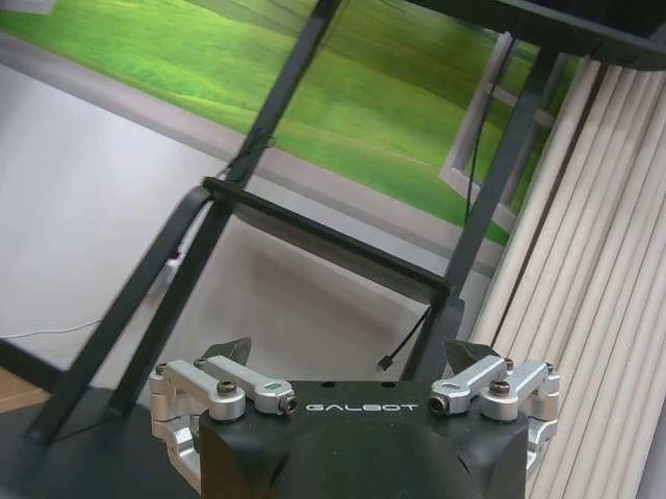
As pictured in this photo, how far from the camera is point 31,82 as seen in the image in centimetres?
109.8

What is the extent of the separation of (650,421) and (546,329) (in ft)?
0.808

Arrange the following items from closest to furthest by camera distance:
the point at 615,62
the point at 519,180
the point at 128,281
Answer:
the point at 128,281 < the point at 615,62 < the point at 519,180

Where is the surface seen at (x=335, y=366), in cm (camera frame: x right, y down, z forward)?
(2.0, 26.4, 94.6)

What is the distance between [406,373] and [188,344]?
1.685ft

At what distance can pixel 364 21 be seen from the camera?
3.524 feet

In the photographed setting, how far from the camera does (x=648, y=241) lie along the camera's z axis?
814mm

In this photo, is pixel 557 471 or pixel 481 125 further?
pixel 481 125

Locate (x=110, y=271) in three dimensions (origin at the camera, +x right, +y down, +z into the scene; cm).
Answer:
(-53.7, 4.7, 100.8)

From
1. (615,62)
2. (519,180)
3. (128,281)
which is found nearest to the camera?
(128,281)

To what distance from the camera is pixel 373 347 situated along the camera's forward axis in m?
0.947

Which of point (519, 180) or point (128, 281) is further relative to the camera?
point (519, 180)

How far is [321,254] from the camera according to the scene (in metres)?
0.852

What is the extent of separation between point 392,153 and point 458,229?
0.248m

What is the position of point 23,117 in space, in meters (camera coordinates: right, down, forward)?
(-0.814, -0.363, 1.084)

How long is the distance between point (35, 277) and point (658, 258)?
4.630ft

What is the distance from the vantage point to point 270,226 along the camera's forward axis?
0.811m

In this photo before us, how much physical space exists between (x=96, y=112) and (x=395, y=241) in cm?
85.8

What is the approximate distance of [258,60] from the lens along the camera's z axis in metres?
1.074

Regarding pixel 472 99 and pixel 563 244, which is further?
pixel 472 99

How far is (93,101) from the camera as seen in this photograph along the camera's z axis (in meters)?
1.080

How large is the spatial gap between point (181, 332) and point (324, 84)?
0.720 meters

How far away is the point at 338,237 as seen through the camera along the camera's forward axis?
684 millimetres
